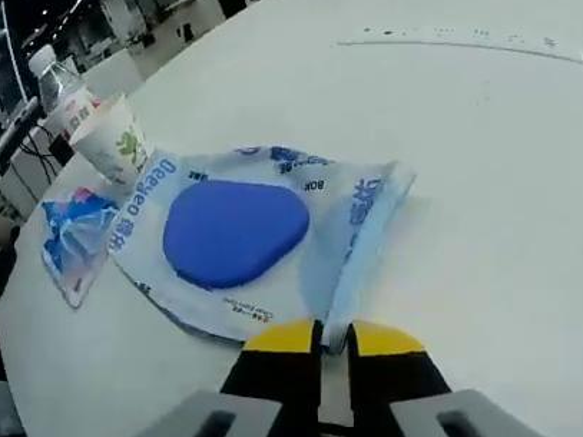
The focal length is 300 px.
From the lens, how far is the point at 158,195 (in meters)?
0.227

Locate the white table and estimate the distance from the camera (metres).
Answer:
(559, 214), 0.112 metres

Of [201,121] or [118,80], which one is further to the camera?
[118,80]

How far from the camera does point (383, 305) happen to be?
129 millimetres

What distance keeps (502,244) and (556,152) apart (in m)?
0.082

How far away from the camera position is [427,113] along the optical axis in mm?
192

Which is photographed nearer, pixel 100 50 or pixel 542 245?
pixel 542 245

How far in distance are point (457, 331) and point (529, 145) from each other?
12.8cm

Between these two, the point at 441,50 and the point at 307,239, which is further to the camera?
the point at 441,50

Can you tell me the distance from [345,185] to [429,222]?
0.162 ft

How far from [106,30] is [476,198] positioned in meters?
6.570

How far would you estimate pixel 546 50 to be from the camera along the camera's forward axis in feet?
0.619

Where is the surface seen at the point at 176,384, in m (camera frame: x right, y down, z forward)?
(-0.066, 0.092, 0.141)

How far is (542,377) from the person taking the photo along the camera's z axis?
7.8cm

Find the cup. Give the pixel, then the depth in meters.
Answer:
(116, 148), 0.234 meters

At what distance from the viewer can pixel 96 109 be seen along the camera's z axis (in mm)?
251

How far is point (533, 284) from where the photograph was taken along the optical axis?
0.336ft

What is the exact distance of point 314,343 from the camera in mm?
92

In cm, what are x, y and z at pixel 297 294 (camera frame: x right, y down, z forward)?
(0.2, 3.7, 14.6)

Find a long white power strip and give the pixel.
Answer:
[459,37]
